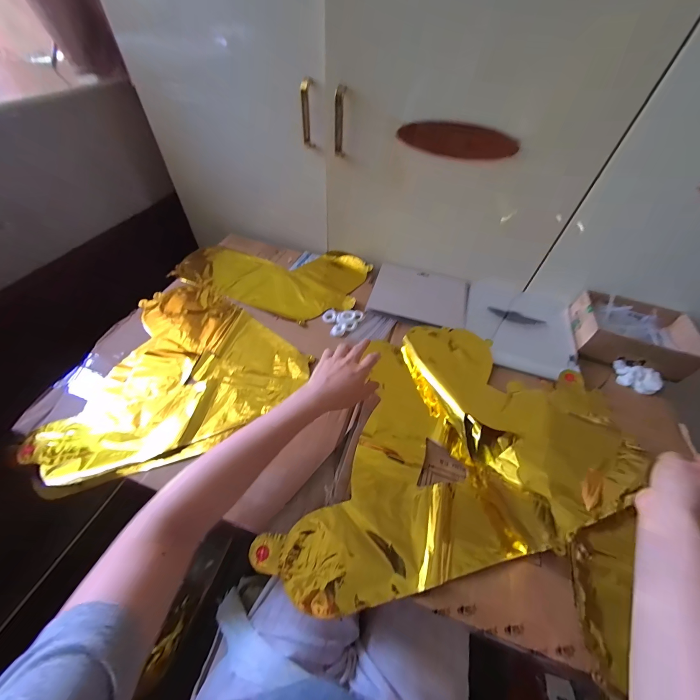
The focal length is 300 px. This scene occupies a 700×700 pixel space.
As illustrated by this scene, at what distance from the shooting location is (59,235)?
718 millimetres

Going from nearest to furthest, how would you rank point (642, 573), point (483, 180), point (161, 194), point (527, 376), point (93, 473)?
point (642, 573) < point (93, 473) < point (527, 376) < point (483, 180) < point (161, 194)

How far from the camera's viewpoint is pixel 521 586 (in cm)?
35.2

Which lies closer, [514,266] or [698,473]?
[698,473]

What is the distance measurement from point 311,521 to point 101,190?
0.96 meters

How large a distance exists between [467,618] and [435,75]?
85.5 centimetres

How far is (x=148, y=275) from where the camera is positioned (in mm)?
983

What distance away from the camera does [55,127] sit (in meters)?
0.66

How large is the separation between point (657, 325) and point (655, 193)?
0.28 metres

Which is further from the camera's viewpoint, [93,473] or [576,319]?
[576,319]

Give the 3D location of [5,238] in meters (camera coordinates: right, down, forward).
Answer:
(-0.705, -0.229, 0.610)

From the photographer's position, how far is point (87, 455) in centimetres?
42.4

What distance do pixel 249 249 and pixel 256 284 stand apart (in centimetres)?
17.7

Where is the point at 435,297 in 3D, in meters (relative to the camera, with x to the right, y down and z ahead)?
(0.200, -0.124, 0.701)

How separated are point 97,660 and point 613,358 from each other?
2.518 ft

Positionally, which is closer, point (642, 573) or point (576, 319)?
point (642, 573)

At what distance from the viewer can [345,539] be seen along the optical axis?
0.37 meters

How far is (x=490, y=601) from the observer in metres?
0.34

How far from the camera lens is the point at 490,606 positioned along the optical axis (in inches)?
13.45

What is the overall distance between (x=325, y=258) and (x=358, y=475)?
1.696ft

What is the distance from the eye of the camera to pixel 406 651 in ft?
1.39

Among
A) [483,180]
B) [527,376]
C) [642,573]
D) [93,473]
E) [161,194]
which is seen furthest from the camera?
[161,194]

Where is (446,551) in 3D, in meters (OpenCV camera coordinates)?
(0.119, 0.248, 0.367)
